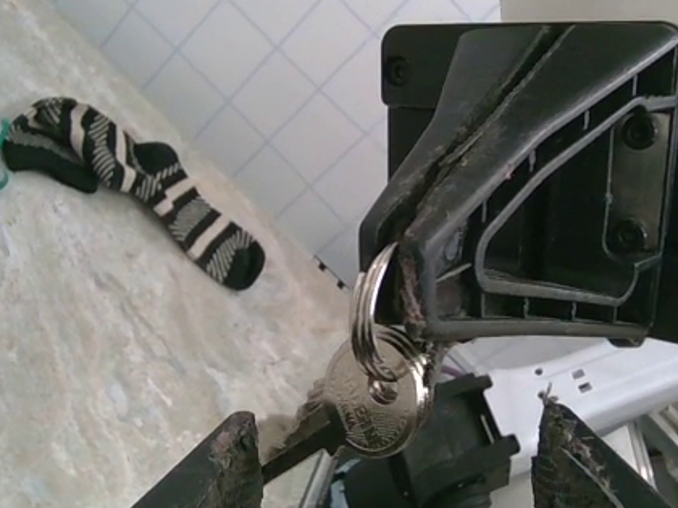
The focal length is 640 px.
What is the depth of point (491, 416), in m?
0.428
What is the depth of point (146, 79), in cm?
73.3
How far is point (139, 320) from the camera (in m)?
0.465
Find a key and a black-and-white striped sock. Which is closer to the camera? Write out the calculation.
Key: at (355, 413), depth ≈ 8.6 cm
Black-and-white striped sock: at (62, 139), depth ≈ 50.5 cm
Compare the depths: 8.6 < 50.5
Answer: key
